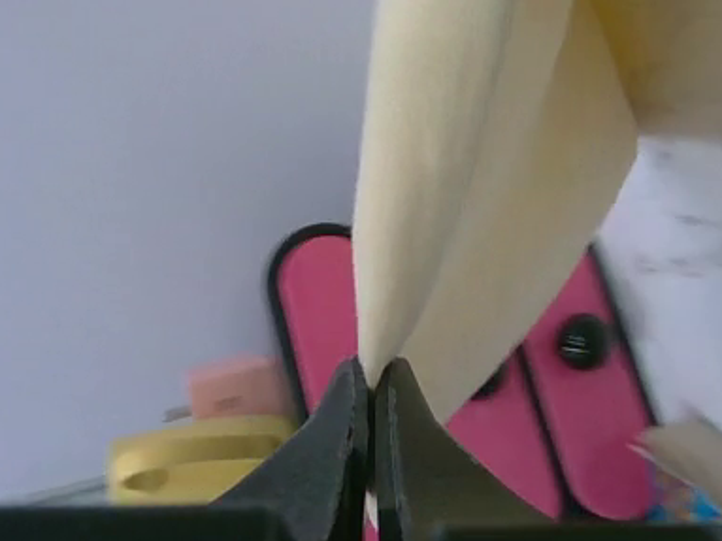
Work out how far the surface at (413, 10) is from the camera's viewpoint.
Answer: about 5.7 inches
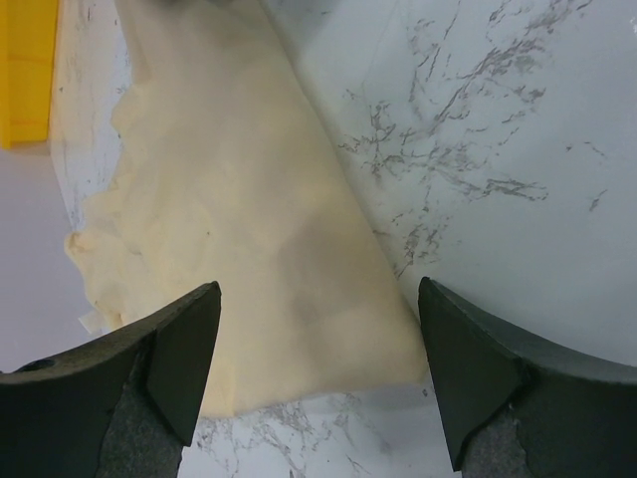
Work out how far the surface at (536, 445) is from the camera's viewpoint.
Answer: about 2.7 inches
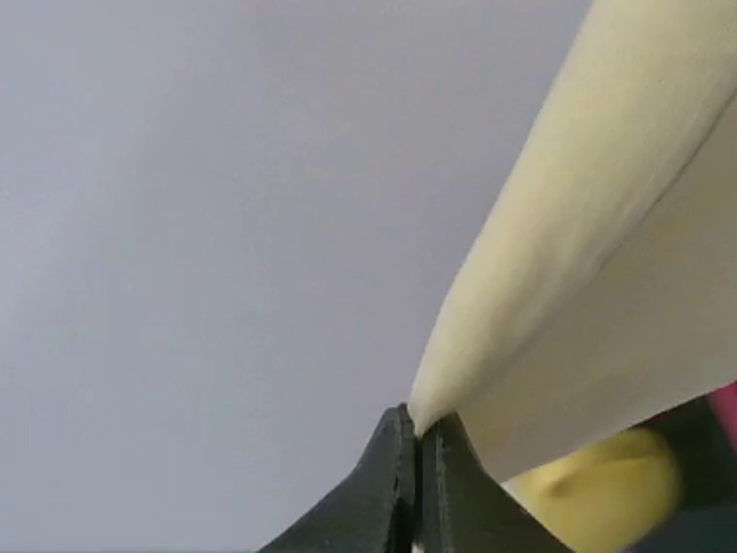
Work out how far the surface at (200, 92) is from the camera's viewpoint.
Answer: about 19.3 inches
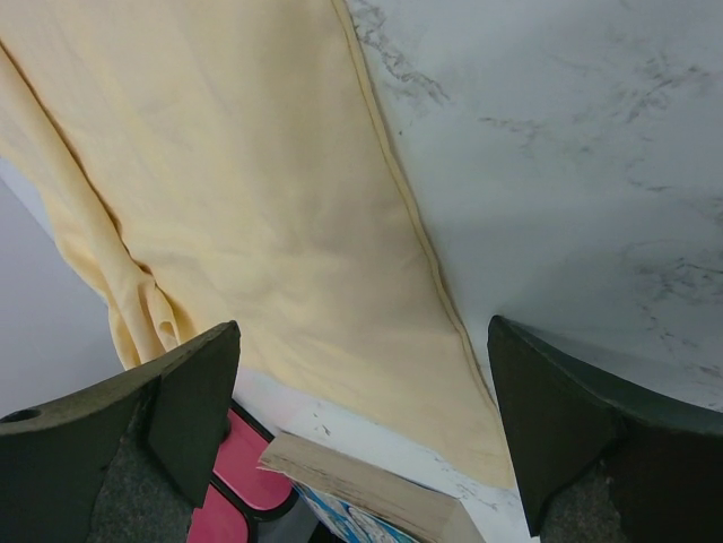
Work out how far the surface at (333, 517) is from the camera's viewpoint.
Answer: about 14.9 inches
